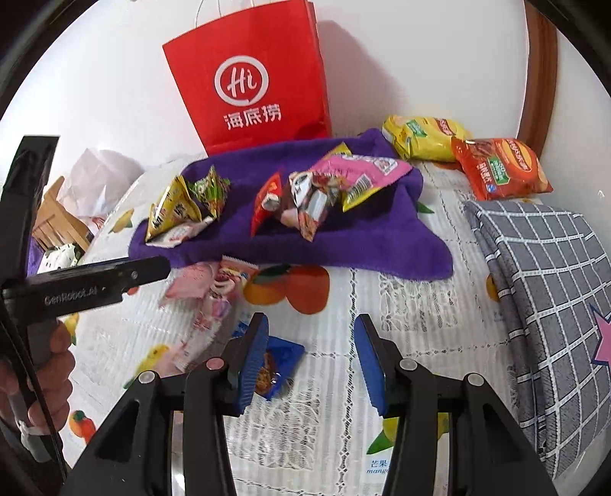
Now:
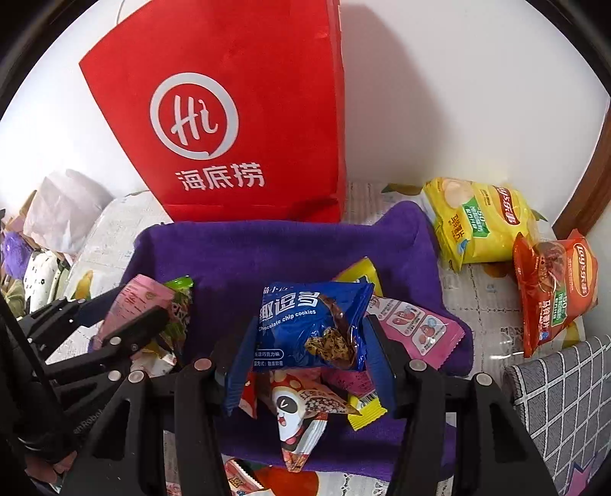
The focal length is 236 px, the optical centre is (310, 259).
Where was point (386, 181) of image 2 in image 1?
[360, 131]
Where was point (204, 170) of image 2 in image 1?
[244, 112]
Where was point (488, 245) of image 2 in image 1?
[430, 144]
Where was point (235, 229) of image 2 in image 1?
[261, 150]
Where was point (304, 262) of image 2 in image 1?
[307, 163]
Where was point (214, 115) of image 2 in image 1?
[255, 78]
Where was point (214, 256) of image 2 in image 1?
[245, 170]
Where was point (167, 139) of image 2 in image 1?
[223, 94]
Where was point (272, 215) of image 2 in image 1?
[285, 140]
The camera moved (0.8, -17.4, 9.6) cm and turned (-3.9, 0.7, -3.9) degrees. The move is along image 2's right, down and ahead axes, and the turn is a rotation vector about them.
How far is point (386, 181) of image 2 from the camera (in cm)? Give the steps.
Same point in image 1: (360, 131)
Lens distortion: too large to triangulate
Depth ≈ 31.2 cm
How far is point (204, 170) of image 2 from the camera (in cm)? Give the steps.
Same point in image 1: (244, 112)
Lens distortion: too large to triangulate
Depth ≈ 19.2 cm
